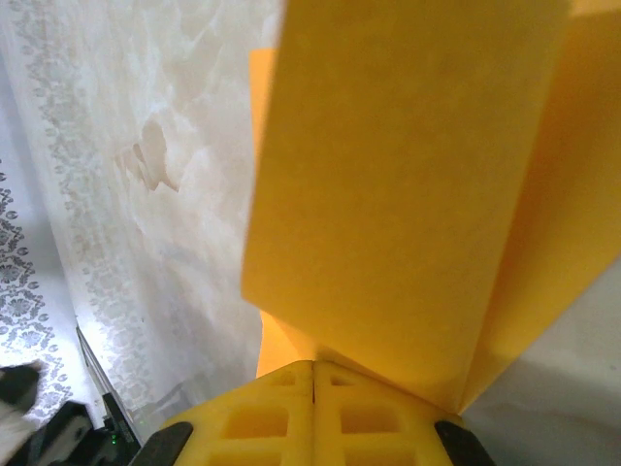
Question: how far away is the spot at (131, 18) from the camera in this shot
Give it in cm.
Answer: Estimated at 13.4cm.

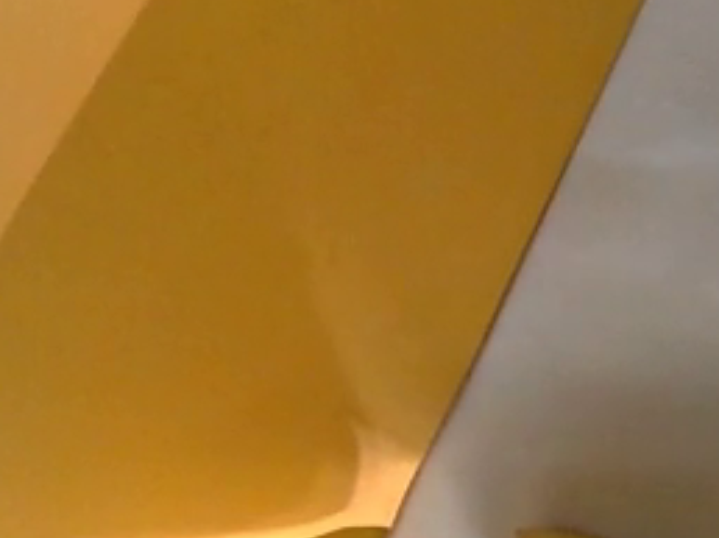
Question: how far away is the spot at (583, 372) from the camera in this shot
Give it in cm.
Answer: Estimated at 8.1cm.

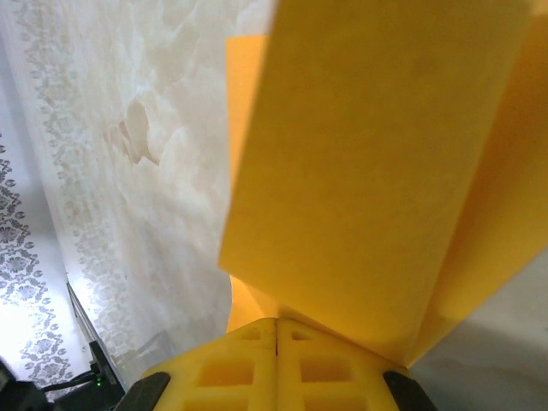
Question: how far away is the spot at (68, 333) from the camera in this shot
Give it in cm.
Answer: Estimated at 68.6cm.

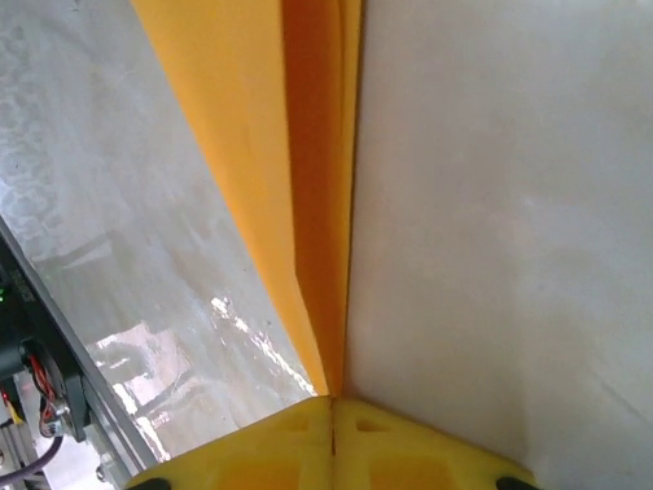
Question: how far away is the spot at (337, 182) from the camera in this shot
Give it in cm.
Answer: Estimated at 7.5cm.

